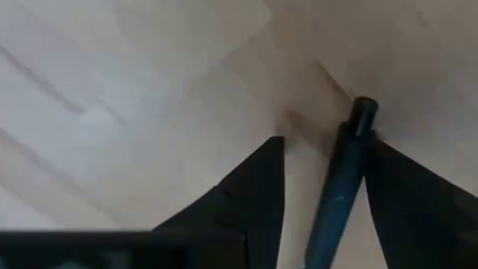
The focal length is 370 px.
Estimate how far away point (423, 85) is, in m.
0.102
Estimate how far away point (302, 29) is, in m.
0.097
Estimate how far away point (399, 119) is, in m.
0.108
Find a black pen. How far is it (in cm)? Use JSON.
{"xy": [340, 183], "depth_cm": 11.4}
